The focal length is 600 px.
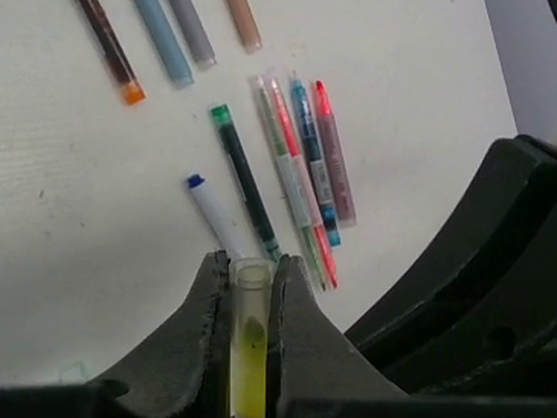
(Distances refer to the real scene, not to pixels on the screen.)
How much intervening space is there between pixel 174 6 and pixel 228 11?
0.146 feet

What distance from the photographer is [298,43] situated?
41.3 cm

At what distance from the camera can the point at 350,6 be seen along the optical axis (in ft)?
1.52

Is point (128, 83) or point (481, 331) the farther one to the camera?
point (128, 83)

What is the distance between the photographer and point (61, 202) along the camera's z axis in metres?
0.28

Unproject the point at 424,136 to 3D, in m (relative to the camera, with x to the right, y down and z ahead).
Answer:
(0.130, -0.064, 0.520)

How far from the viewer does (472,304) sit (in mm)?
159

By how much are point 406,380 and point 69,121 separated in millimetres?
208

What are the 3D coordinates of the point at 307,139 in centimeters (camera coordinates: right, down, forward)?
(2.0, -4.7, 40.0)

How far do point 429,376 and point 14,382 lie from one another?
0.611 ft

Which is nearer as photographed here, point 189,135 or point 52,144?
point 52,144

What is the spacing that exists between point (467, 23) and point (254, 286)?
0.57 metres

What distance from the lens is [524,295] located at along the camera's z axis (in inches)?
5.59

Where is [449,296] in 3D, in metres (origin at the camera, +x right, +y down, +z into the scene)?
(0.046, 0.023, 0.160)

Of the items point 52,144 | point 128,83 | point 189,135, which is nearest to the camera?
point 52,144

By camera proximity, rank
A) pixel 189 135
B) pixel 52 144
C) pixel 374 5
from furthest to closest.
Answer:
pixel 374 5 → pixel 189 135 → pixel 52 144

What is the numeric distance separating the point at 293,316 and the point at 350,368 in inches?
0.91

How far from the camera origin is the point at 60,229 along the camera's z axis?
278mm

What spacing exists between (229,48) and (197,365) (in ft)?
1.01

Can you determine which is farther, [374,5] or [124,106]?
[374,5]

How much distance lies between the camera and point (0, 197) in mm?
260

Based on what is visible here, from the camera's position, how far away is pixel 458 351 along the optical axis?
5.77 inches

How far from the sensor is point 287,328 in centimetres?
9.7
